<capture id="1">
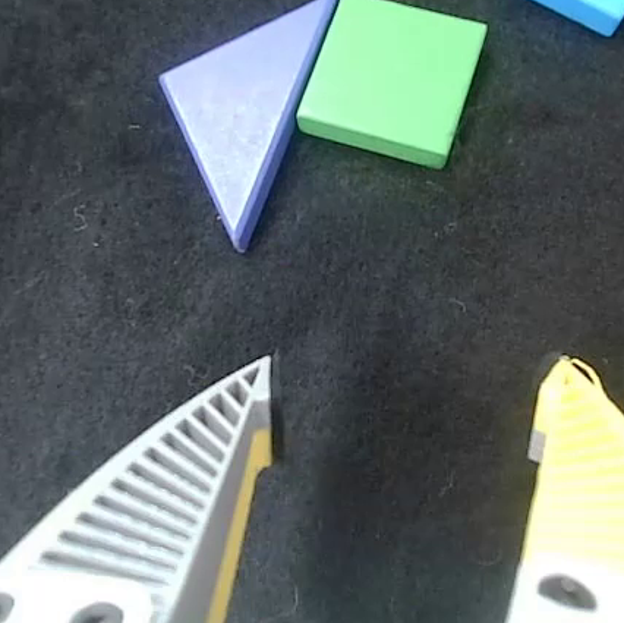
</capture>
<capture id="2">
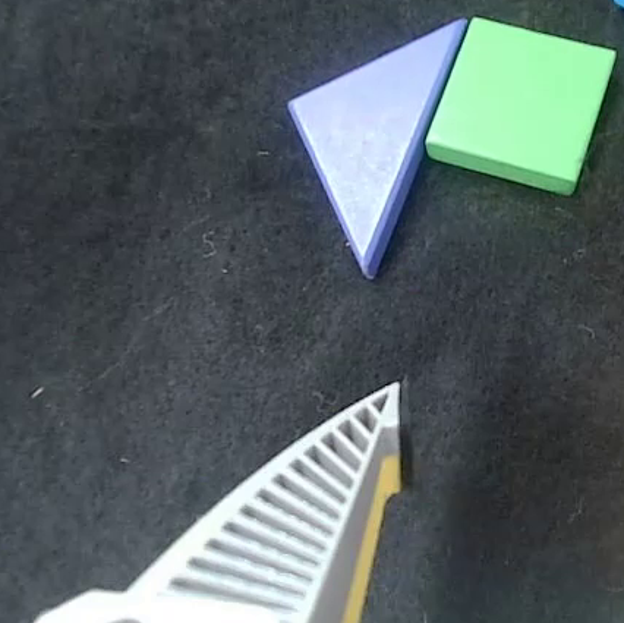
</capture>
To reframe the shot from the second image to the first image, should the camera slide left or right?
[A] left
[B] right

B

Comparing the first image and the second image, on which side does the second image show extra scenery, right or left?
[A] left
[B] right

A

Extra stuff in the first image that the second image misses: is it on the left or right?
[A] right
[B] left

A

